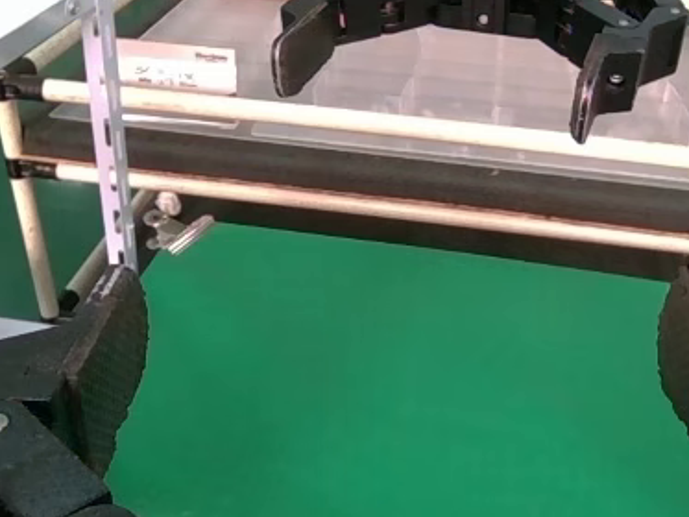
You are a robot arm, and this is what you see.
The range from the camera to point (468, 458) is 0.603 m.
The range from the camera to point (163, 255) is 0.805 m.
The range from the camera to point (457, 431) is 0.626 m.
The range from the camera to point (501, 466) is 0.597 m.
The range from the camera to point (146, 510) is 0.552 m.
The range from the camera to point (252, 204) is 1.116 m.
